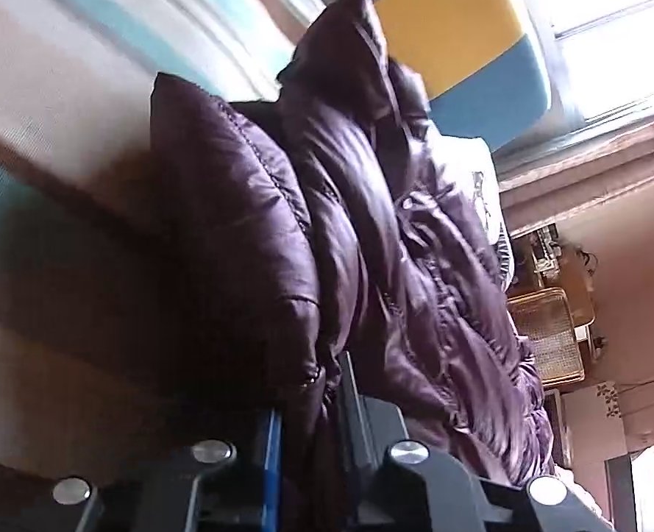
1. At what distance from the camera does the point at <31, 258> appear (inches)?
Roughly 3.7 inches from the viewpoint.
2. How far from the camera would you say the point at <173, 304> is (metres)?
It's about 0.131 metres away.
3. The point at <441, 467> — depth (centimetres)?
The camera is 7.3 centimetres from the point at <441, 467>.
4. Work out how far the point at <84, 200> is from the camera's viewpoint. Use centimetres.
Depth: 11.4 centimetres.
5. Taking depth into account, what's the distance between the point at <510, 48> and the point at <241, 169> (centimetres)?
It comes to 131.9 centimetres.
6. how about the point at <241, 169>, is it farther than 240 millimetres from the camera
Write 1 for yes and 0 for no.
0
